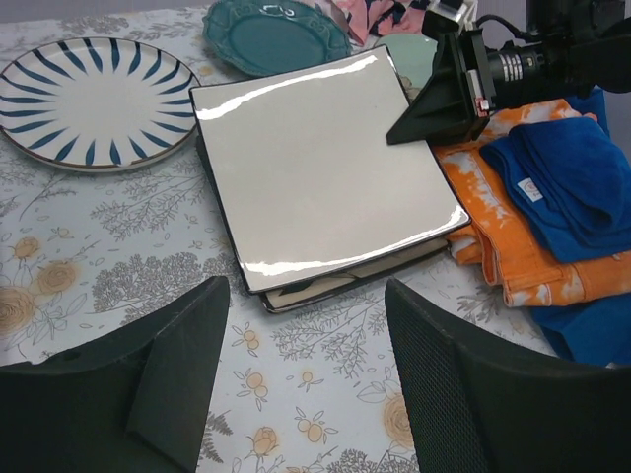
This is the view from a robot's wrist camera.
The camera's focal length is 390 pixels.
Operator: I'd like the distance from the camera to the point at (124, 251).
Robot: 337 millimeters
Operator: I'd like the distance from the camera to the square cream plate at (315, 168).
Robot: 365 millimeters
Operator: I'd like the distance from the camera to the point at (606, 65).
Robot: 307 millimeters
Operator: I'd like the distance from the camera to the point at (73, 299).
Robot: 307 millimeters
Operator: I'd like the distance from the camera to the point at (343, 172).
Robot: 366 millimeters
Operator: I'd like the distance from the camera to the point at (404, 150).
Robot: 380 millimeters
